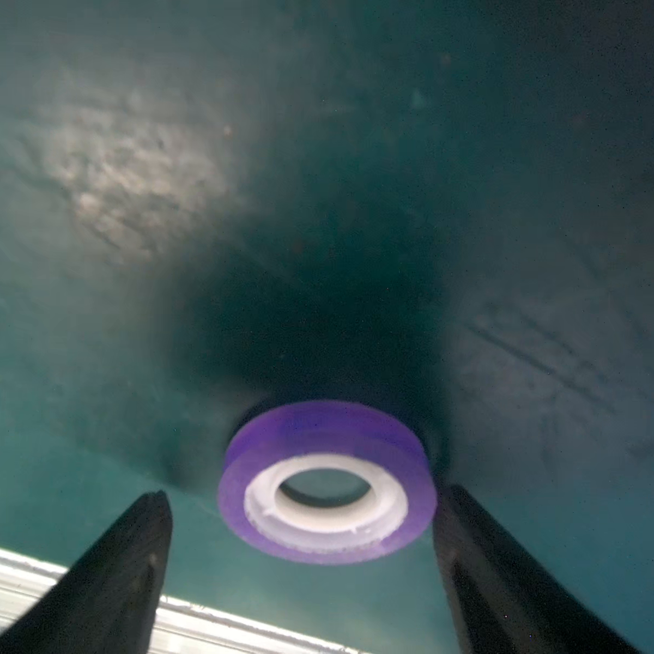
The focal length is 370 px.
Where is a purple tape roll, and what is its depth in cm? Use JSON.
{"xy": [313, 434], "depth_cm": 8.0}
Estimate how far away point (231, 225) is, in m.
0.064
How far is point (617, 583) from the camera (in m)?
0.121
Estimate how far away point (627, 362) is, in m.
0.075
